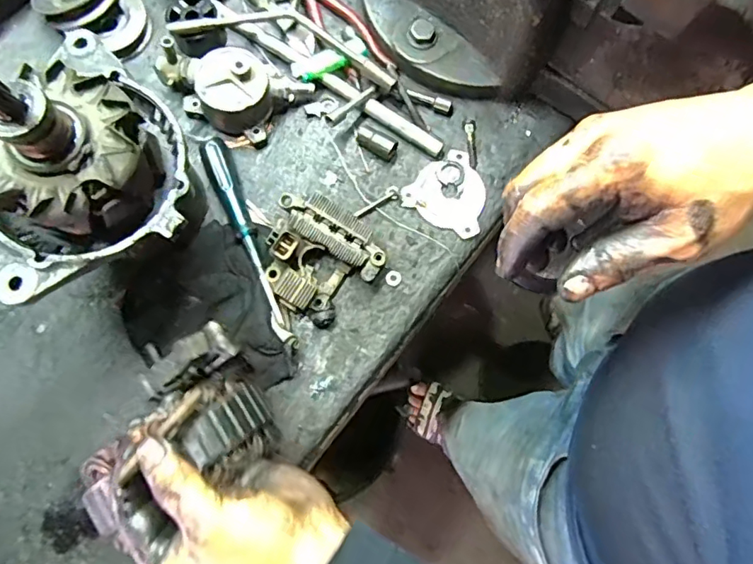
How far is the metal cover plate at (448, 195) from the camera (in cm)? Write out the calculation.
Edge pixels: (460, 150), (460, 238)
True span ≈ 8.8 cm
Span in the image = 238 − 150 = 88 px
Focal length ≈ 540 px
Distance = focal length × true span / span in the image = 540 × 8.8 / 88 = 54.0 cm
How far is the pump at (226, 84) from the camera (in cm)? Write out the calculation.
Edge pixels: (164, 37), (297, 106)
True span ≈ 14.7 cm
Span in the image = √((297 − 164)² + (106 − 37)²) = 150 px
Distance = focal length × true span / span in the image = 540 × 14.7 / 150 = 52.9 cm
